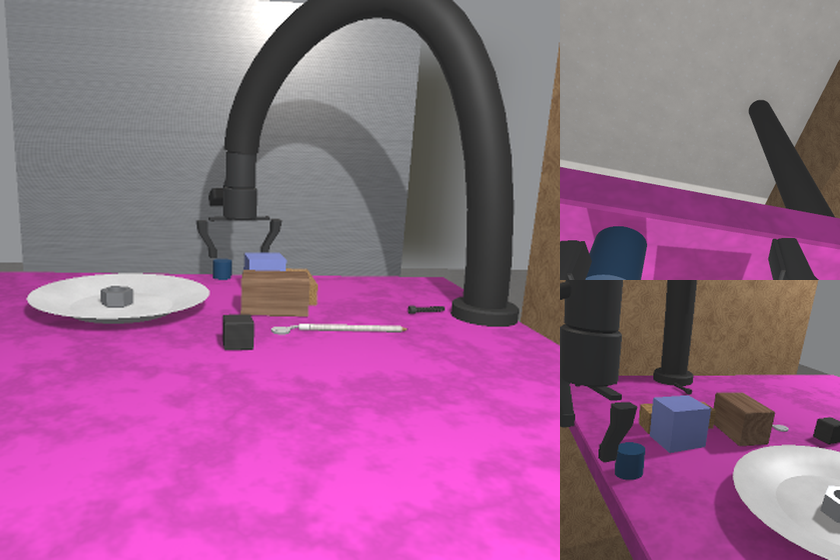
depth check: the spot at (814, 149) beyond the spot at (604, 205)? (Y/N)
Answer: Y.
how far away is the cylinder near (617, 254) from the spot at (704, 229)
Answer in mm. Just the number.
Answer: 51
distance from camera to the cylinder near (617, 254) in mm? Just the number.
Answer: 147
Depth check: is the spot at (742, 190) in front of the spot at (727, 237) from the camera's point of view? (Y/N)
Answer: N.
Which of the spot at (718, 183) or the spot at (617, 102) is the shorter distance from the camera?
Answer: spot at (617, 102)
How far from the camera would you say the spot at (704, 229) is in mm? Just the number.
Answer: 165
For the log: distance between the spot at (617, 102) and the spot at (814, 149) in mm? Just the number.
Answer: 783
